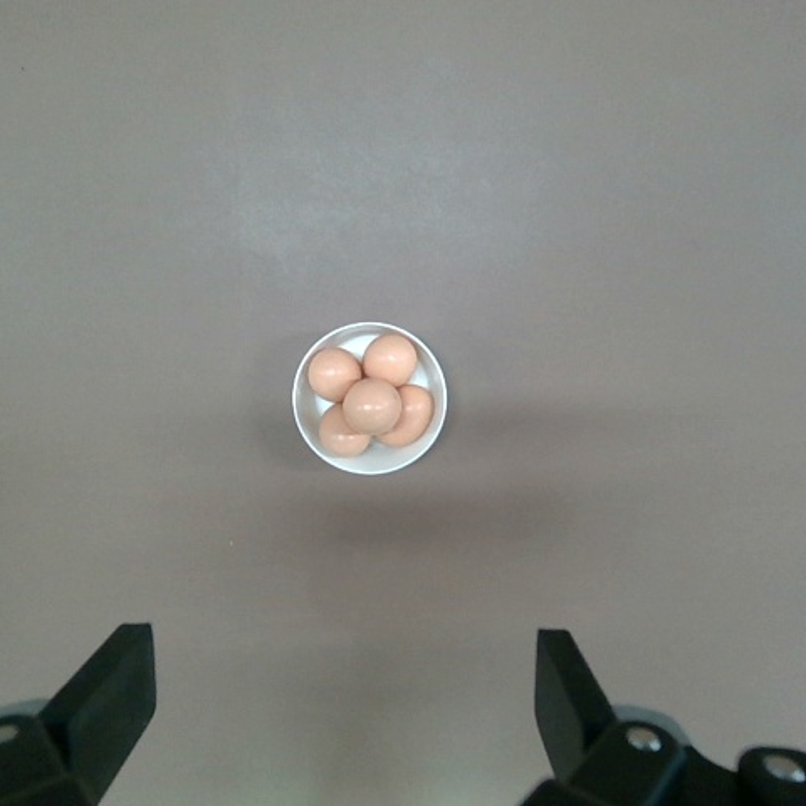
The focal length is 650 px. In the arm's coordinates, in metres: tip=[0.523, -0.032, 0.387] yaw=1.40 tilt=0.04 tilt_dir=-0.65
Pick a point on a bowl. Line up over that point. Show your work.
Bowl: at (380, 460)
Spot straight below the gripper: (382, 420)
Gap right in the picture ≈ -0.003 m
Gap up in the picture ≈ -0.037 m
Picture right, in the arm's axes = (cos(yaw), sin(yaw)) = (cos(1.40), sin(1.40)) = (0.170, 0.985)
Picture up, in the arm's axes = (-sin(yaw), cos(yaw)) = (-0.985, 0.170)
Move = gap right × picture right + gap up × picture up = -0.003 × (0.170, 0.985) + (-0.037) × (-0.985, 0.170) = (0.036, -0.009) m
Target = tip + move = (0.523, -0.032) + (0.036, -0.009) = (0.559, -0.041) m
Length of the move = √(0.036² + (-0.009)²) = 0.037 m
Lined up before moving (within 0.02 m)? 0.037 ≥ 0.02, so no
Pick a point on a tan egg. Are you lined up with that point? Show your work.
Tan egg: at (392, 353)
Spot straight below the gripper: (382, 420)
Gap right in the picture ≈ 0.008 m
Gap up in the picture ≈ 0.049 m
Picture right, in the arm's axes = (cos(yaw), sin(yaw)) = (cos(1.40), sin(1.40)) = (0.170, 0.985)
Picture up, in the arm's axes = (-sin(yaw), cos(yaw)) = (-0.985, 0.170)
Move = gap right × picture right + gap up × picture up = 0.008 × (0.170, 0.985) + 0.049 × (-0.985, 0.170) = (-0.047, 0.016) m
Target = tip + move = (0.523, -0.032) + (-0.047, 0.016) = (0.476, -0.016) m
Length of the move = √((-0.047)² + 0.016²) = 0.050 m
Lined up (within 0.02 m)? 0.050 ≥ 0.02, so no
